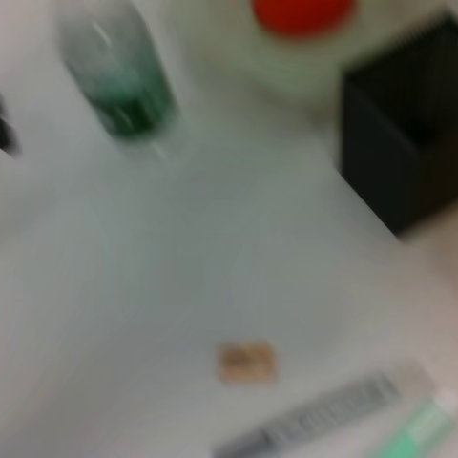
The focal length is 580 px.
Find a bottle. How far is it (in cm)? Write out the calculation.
Position in the image: (107, 50)
Endpoints: (74, 79), (154, 48)
Size in the image = √((154 − 74)² + (79 − 48)²) = 86 px
Real size ≈ 5.6 cm
Distance from the camera = focal length × real size / size in the image = 580 × 5.6 / 86 = 37.8 cm
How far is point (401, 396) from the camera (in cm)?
33.5
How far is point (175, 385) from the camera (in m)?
0.36
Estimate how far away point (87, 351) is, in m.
0.38
